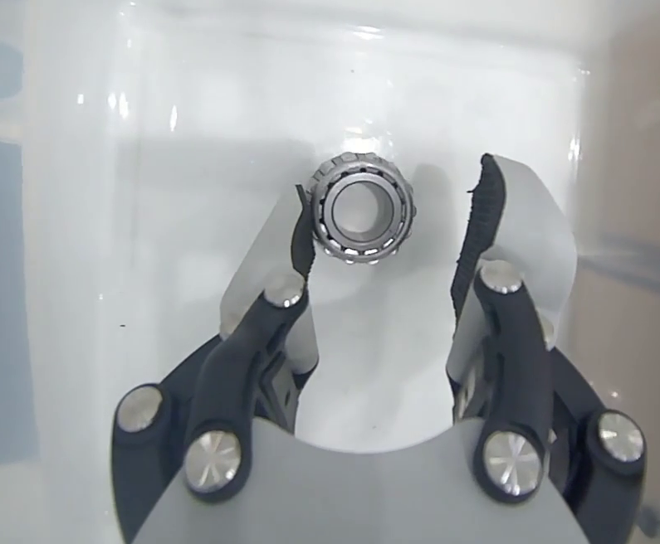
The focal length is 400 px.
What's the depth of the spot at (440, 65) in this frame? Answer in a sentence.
The spot at (440, 65) has a depth from the camera of 129 millimeters.
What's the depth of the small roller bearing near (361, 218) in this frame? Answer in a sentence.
The small roller bearing near (361, 218) has a depth from the camera of 127 millimeters.
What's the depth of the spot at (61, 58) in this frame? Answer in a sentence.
The spot at (61, 58) has a depth from the camera of 127 millimeters.
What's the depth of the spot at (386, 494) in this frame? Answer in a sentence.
The spot at (386, 494) has a depth from the camera of 62 millimeters.
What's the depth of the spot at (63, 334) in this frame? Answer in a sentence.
The spot at (63, 334) has a depth from the camera of 153 millimeters.
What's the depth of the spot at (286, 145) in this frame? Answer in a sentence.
The spot at (286, 145) has a depth from the camera of 137 millimeters.
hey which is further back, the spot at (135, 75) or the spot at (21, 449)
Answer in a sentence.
Between the spot at (135, 75) and the spot at (21, 449), the greater distance from the camera belongs to the spot at (21, 449).
